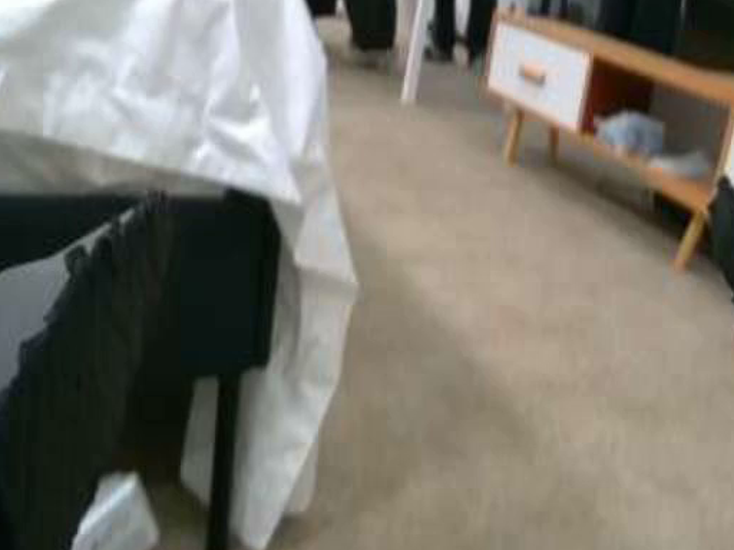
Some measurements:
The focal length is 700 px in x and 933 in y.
Q: what is distance of the surface at (x=640, y=232) to the camera
I need it in metres. No need to be exact.
A: 2.0 m
Q: Can you tell how far the surface at (x=609, y=537) is from the camera, in metres? No need to be exact.
A: 0.9 m
Q: How far does the surface at (x=396, y=212) lie from the point of view of this shot, in metres? No need to be exact.
A: 1.8 m
Q: Estimate the true distance between the surface at (x=19, y=7) and the surface at (x=396, y=212). I need it in metres. No need to be exact.
A: 1.3 m
Q: Report the depth value at the surface at (x=19, y=7). I need it in metres. No need to be exact.
A: 0.5 m
Q: Estimate depth: the surface at (x=528, y=307). I need it in metres. No need to be exact.
A: 1.5 m
Q: does the camera sit more than 4.6 m from the surface at (x=450, y=79)
A: no
